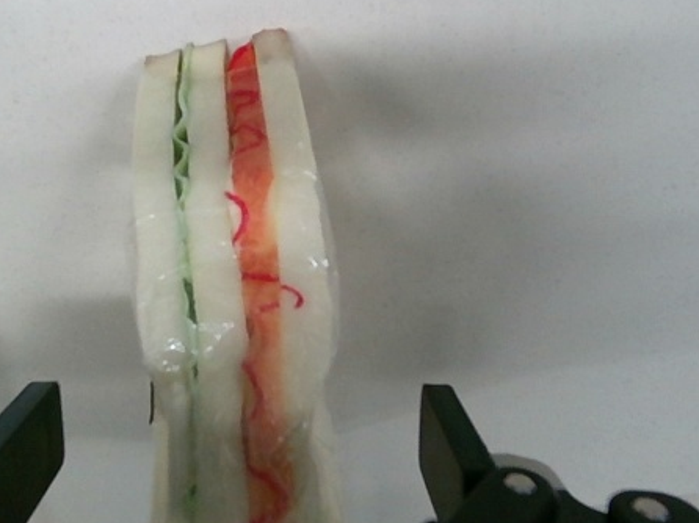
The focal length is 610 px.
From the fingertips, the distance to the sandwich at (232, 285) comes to 4 cm.
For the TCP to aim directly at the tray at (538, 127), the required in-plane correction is 10 cm to the right and 7 cm up.
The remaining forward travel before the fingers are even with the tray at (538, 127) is 6 cm.
